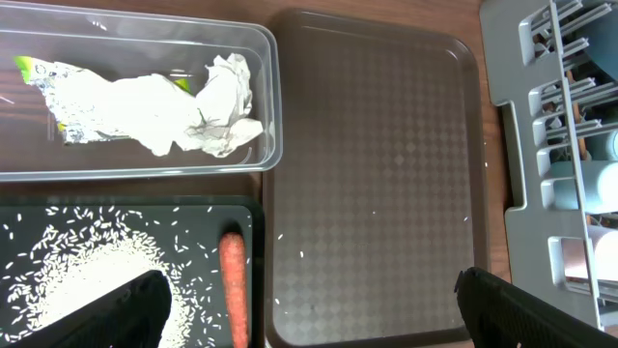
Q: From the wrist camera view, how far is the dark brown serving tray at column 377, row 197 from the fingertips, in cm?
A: 31.6 centimeters
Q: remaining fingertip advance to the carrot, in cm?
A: 18.6 centimeters
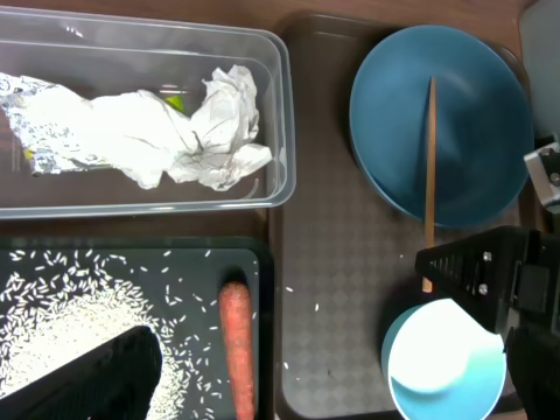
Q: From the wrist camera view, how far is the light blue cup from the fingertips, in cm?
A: 33.9 centimeters
